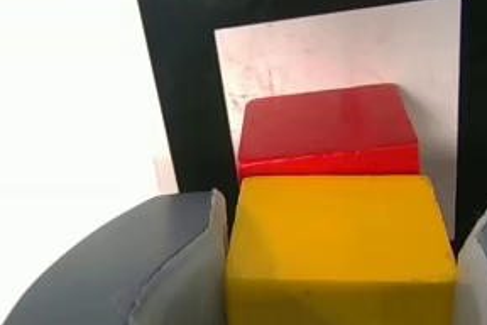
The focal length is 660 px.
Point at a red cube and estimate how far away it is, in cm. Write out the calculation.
Location: (330, 132)
Opposite edges: (241, 136), (413, 128)
Size in the image = √((413 − 241)² + (136 − 128)²) = 172 px
True size ≈ 3.9 cm
Distance = focal length × true size ÷ size in the image = 660 × 3.9 ÷ 172 = 15.0 cm
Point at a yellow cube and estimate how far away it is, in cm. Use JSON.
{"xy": [342, 312], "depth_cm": 11.1}
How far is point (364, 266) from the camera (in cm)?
11.1
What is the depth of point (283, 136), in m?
0.15
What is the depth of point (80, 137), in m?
0.19
